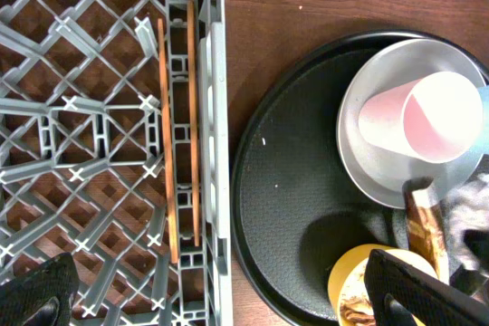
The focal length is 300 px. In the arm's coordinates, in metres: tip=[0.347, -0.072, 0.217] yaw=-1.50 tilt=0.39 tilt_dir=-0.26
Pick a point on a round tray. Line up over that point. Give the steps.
Round tray: at (304, 217)
Where the gripper would land: (195, 178)
Offset right in the image ≈ 0.127 m
Offset up in the image ≈ -0.049 m
Image right, in the arm's axes = (cos(yaw), sin(yaw)) = (cos(-1.50), sin(-1.50)) = (0.071, -0.997)
Image up, in the arm's axes = (-sin(yaw), cos(yaw)) = (0.997, 0.071)
Move = offset right × image right + offset up × image up = 0.127 × (0.071, -0.997) + (-0.049) × (0.997, 0.071) = (-0.040, -0.130) m
Goal = tip + move = (0.347, -0.072) + (-0.040, -0.130) = (0.307, -0.202) m
Distance to move = √((-0.040)² + (-0.130)²) = 0.136 m
Lined up before the move (within 0.02 m)? 0.136 ≥ 0.02, so no
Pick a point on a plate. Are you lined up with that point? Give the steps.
Plate: at (380, 168)
Where the gripper would land: (195, 178)
Offset right in the image ≈ 0.216 m
Offset up in the image ≈ 0.009 m
Image right, in the arm's axes = (cos(yaw), sin(yaw)) = (cos(-1.50), sin(-1.50)) = (0.071, -0.997)
Image up, in the arm's axes = (-sin(yaw), cos(yaw)) = (0.997, 0.071)
Move = offset right × image right + offset up × image up = 0.216 × (0.071, -0.997) + 0.009 × (0.997, 0.071) = (0.024, -0.215) m
Goal = tip + move = (0.347, -0.072) + (0.024, -0.215) = (0.371, -0.287) m
Distance to move = √(0.024² + (-0.215)²) = 0.216 m
Lined up (within 0.02 m)? 0.216 ≥ 0.02, so no
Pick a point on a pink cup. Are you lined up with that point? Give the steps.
Pink cup: at (420, 118)
Where the gripper would land: (195, 178)
Offset right in the image ≈ 0.197 m
Offset up in the image ≈ 0.062 m
Image right, in the arm's axes = (cos(yaw), sin(yaw)) = (cos(-1.50), sin(-1.50)) = (0.071, -0.997)
Image up, in the arm's axes = (-sin(yaw), cos(yaw)) = (0.997, 0.071)
Move = offset right × image right + offset up × image up = 0.197 × (0.071, -0.997) + 0.062 × (0.997, 0.071) = (0.076, -0.192) m
Goal = tip + move = (0.347, -0.072) + (0.076, -0.192) = (0.423, -0.264) m
Distance to move = √(0.076² + (-0.192)²) = 0.206 m
Lined up (within 0.02 m)? 0.206 ≥ 0.02, so no
